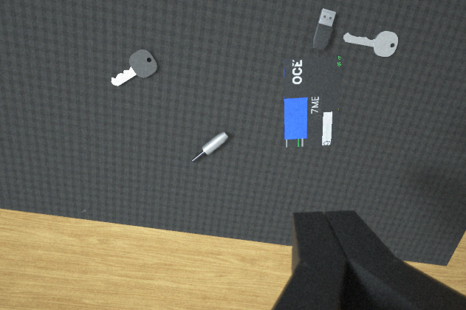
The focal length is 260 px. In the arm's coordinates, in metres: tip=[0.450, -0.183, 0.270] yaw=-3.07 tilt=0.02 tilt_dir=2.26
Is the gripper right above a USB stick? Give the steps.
USB stick: at (323, 29)
Going straight down, the gripper lands at: (270, 121)
Offset right in the image ≈ 0.045 m
Offset up in the image ≈ 0.081 m
Image right, in the arm's axes = (cos(yaw), sin(yaw)) = (cos(-3.07), sin(-3.07)) = (-0.997, -0.072)
Image up, in the arm's axes = (-sin(yaw), cos(yaw)) = (0.072, -0.997)
Move = offset right × image right + offset up × image up = 0.045 × (-0.997, -0.072) + 0.081 × (0.072, -0.997) = (-0.039, -0.084) m
Target = tip + move = (0.450, -0.183) + (-0.039, -0.084) = (0.411, -0.267) m
Length of the move = √((-0.039)² + (-0.084)²) = 0.093 m
Lined up (within 0.02 m)? 0.093 ≥ 0.02, so no
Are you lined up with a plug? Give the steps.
Plug: at (212, 145)
Going straight down, the gripper lands at: (270, 121)
Offset right in the image ≈ -0.058 m
Offset up in the image ≈ -0.019 m
Image right, in the arm's axes = (cos(yaw), sin(yaw)) = (cos(-3.07), sin(-3.07)) = (-0.997, -0.072)
Image up, in the arm's axes = (-sin(yaw), cos(yaw)) = (0.072, -0.997)
Move = offset right × image right + offset up × image up = -0.058 × (-0.997, -0.072) + (-0.019) × (0.072, -0.997) = (0.056, 0.023) m
Target = tip + move = (0.450, -0.183) + (0.056, 0.023) = (0.506, -0.160) m
Length of the move = √(0.056² + 0.023²) = 0.061 m
Lined up (within 0.02 m)? 0.061 ≥ 0.02, so no
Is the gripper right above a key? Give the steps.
Key: at (376, 43)
Going straight down, the gripper lands at: (270, 121)
Offset right in the image ≈ 0.096 m
Offset up in the image ≈ 0.069 m
Image right, in the arm's axes = (cos(yaw), sin(yaw)) = (cos(-3.07), sin(-3.07)) = (-0.997, -0.072)
Image up, in the arm's axes = (-sin(yaw), cos(yaw)) = (0.072, -0.997)
Move = offset right × image right + offset up × image up = 0.096 × (-0.997, -0.072) + 0.069 × (0.072, -0.997) = (-0.091, -0.076) m
Target = tip + move = (0.450, -0.183) + (-0.091, -0.076) = (0.359, -0.259) m
Length of the move = √((-0.091)² + (-0.076)²) = 0.119 m
Lined up (within 0.02 m)? 0.119 ≥ 0.02, so no
